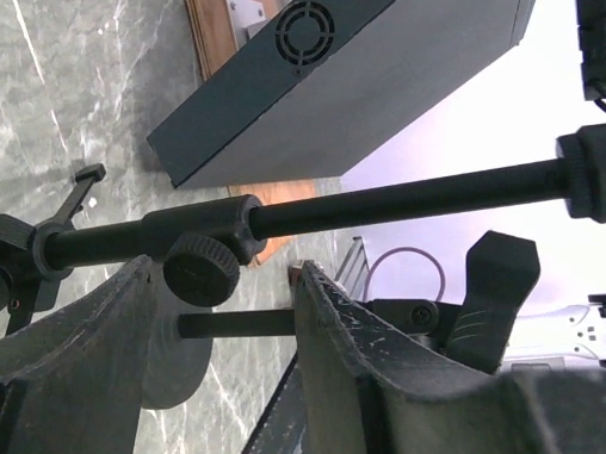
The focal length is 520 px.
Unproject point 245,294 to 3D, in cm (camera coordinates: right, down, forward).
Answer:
(-5.7, 6.5, 49.6)

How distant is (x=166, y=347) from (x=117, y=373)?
244 mm

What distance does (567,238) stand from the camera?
85.7 centimetres

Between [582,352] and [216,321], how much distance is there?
1.634 feet

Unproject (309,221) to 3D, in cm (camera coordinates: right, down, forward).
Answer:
(0.1, -0.2, 15.2)

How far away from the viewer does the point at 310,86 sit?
12.72 inches

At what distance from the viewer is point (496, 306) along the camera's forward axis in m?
0.282

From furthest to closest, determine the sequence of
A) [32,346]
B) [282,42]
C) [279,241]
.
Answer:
[279,241], [282,42], [32,346]

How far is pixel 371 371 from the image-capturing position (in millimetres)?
74

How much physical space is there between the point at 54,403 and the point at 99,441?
0.027 meters

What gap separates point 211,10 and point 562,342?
548 mm

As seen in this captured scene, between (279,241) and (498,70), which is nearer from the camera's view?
(279,241)

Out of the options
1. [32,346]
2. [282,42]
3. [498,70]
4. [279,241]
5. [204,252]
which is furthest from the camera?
[498,70]

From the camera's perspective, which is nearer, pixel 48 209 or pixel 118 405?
pixel 118 405

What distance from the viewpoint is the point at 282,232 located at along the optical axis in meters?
0.155

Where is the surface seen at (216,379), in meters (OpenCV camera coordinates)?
(-0.073, 0.127, 0.427)

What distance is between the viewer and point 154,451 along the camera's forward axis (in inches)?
13.41

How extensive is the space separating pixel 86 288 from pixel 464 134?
69.3 centimetres

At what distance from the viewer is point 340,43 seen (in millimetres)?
297

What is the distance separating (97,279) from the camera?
30.7 cm

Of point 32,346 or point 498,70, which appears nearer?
point 32,346

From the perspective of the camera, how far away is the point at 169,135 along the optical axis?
33.9 centimetres

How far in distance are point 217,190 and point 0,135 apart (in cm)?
23.1
